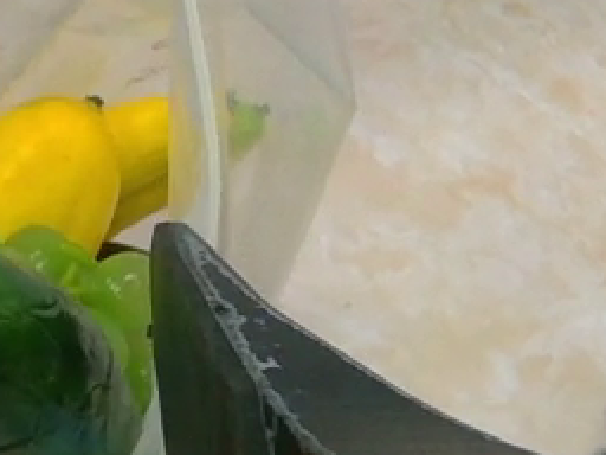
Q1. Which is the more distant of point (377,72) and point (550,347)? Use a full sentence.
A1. Seen from the camera, of point (377,72) and point (550,347) the further one is point (377,72).

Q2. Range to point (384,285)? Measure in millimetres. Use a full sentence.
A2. Along the camera's viewing axis, point (384,285) is 502 mm out.

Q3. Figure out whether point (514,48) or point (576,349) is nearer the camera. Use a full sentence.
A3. Measured from the camera, the closer of point (576,349) and point (514,48) is point (576,349).

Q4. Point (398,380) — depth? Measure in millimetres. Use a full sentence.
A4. From where the picture was taken, point (398,380) is about 471 mm away.

